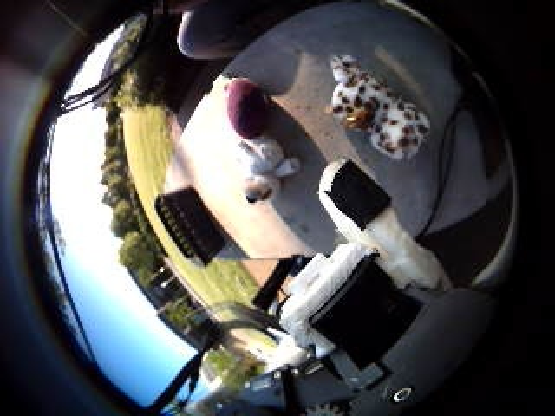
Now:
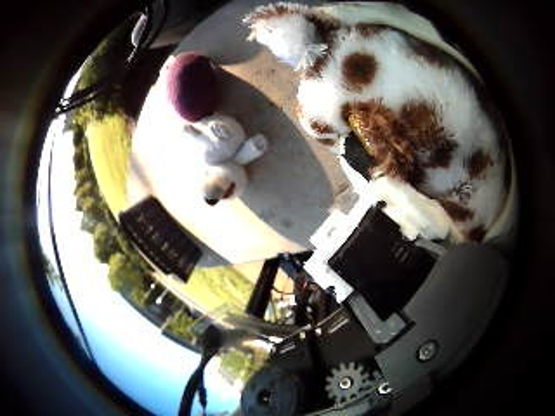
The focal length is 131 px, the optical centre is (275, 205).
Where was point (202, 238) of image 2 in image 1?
[229, 230]
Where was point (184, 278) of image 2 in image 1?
[205, 261]
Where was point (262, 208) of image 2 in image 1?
[287, 213]
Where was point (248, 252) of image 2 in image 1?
[267, 249]
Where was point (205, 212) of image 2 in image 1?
[238, 208]
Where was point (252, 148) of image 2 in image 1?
[288, 166]
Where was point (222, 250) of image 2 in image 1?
[245, 244]
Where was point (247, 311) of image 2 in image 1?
[254, 301]
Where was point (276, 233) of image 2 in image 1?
[295, 235]
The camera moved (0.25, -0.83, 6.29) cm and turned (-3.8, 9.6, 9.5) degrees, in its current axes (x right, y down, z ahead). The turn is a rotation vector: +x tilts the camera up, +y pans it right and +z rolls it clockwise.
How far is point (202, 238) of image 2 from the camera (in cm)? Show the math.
Same point in image 1: (229, 230)
Lens distortion: too large to triangulate
Depth ≈ 40.2 cm
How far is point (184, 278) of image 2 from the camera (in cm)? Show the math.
Same point in image 1: (205, 261)
Lens distortion: too large to triangulate
Depth ≈ 36.0 cm
